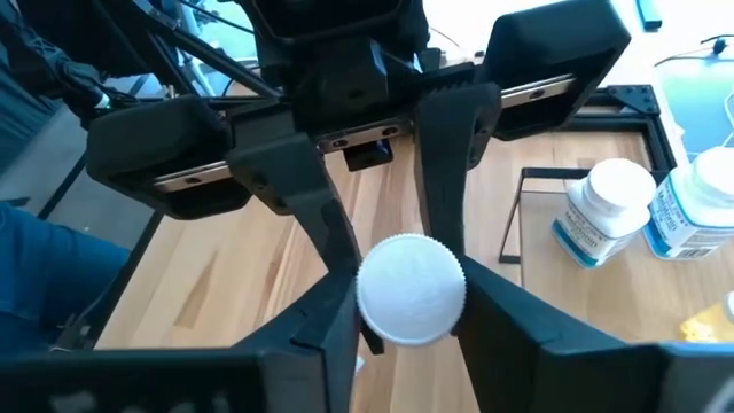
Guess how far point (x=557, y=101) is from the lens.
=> 146 millimeters
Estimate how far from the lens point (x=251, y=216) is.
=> 567 millimeters
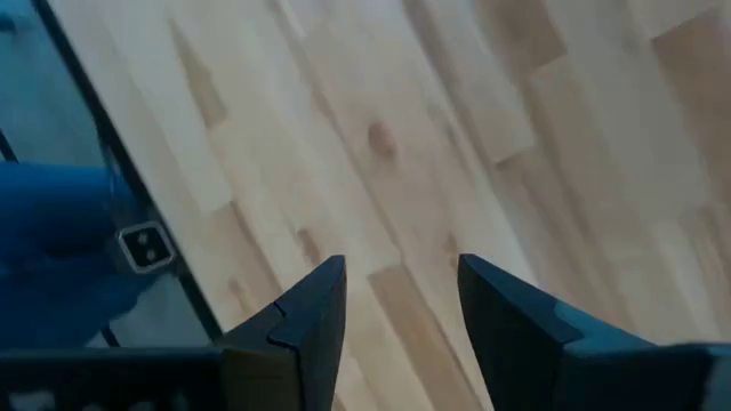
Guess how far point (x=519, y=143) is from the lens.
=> 279 millimeters
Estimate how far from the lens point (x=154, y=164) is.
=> 381 millimeters
